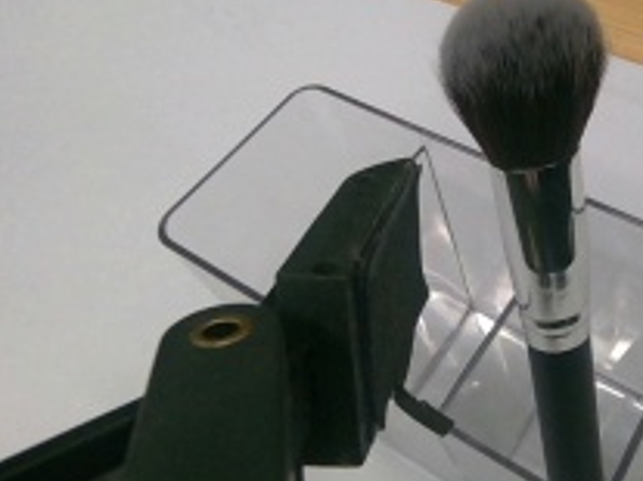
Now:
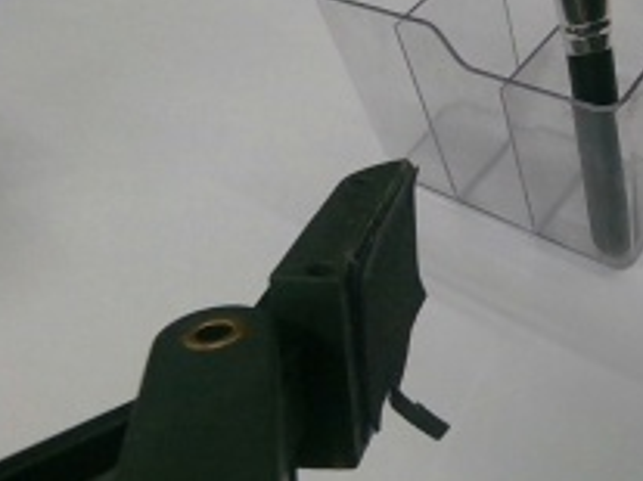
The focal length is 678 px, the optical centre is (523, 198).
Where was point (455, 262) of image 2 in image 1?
out of view
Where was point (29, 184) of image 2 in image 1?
out of view
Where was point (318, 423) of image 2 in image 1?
on the gripper
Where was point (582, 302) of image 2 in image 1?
out of view
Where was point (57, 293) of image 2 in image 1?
out of view
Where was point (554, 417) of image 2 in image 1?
out of view
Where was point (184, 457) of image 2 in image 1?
on the gripper
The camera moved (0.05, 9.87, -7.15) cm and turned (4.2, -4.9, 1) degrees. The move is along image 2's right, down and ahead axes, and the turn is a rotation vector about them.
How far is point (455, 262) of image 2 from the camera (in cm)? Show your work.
Same point in image 1: out of view, so can't triangulate
Depth ≈ 28.3 cm
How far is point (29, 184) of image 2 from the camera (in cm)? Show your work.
Same point in image 1: out of view, so can't triangulate
Depth ≈ 35.8 cm
